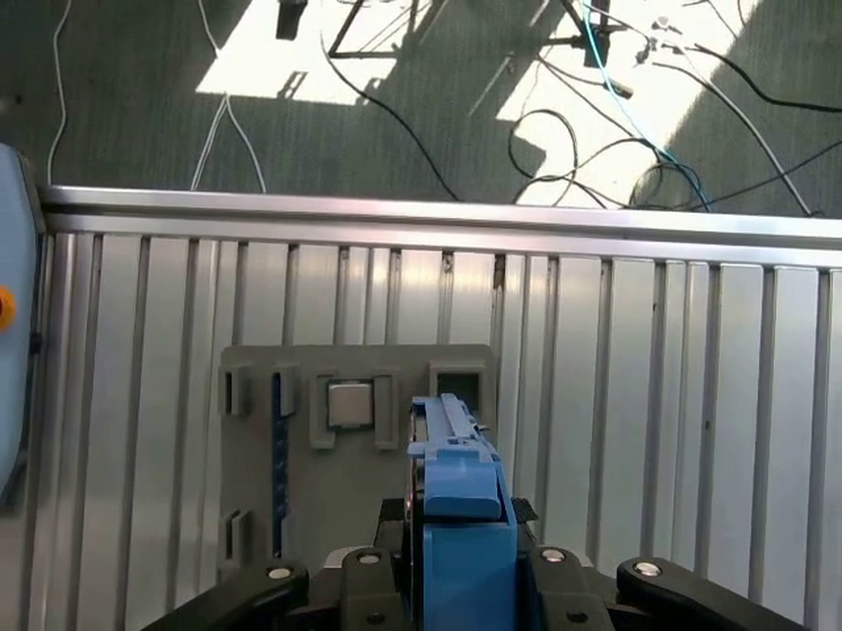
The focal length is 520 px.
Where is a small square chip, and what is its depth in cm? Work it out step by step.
Position in the image: (347, 405)
Edges: (350, 381), (350, 427)
Size in the image = 427 - 381 = 46 px
Real size: about 3.4 cm
Distance from the camera = focal length * real size / size in the image = 520 * 3.4 / 46 = 38.4 cm
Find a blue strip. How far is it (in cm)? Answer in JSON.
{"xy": [279, 447], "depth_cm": 37.8}
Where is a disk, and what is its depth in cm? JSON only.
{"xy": [461, 487], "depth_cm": 12.5}
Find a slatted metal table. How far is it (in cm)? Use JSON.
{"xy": [658, 395], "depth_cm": 39.0}
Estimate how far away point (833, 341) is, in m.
0.38
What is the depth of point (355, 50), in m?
1.26
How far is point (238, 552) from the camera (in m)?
0.37
